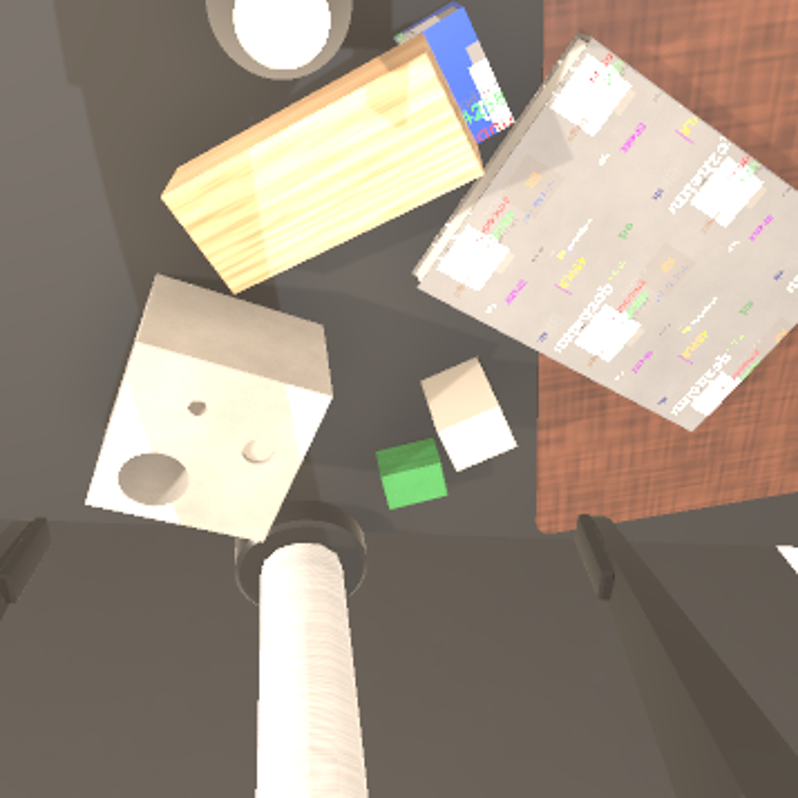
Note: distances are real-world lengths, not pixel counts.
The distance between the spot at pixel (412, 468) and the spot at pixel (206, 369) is 6.5 inches.
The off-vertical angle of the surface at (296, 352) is 0°.
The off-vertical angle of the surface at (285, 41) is 90°.
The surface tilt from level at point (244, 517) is 0°.
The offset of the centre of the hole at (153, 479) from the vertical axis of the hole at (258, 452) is 2.2 inches.
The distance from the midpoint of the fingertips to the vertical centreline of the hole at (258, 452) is 6.1 inches.
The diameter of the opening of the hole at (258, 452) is 0.6 inches.
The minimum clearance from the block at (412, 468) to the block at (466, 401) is 0.6 inches.
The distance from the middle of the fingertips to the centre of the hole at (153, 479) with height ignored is 7.2 inches.
